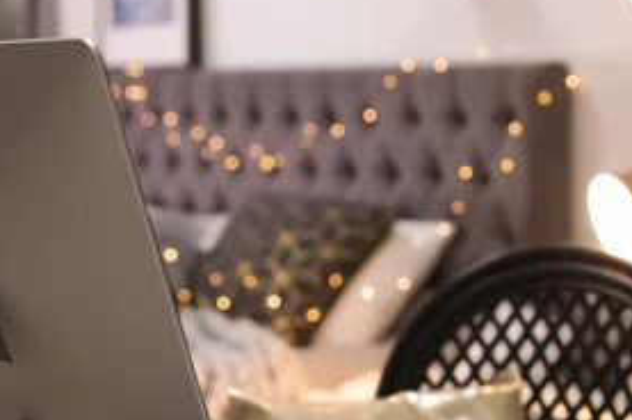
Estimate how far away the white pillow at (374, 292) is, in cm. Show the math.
Edge pixels: (433, 220), (337, 349)
Physical span: about 33.0 cm
Span in pixels = sqrt((433 - 337)^2 + (349 - 220)^2) = 161 px
Focal length: about 1860 px
Depth = focal length * physical span / span in pixels = 1860 * 33.0 / 161 = 381.2 cm
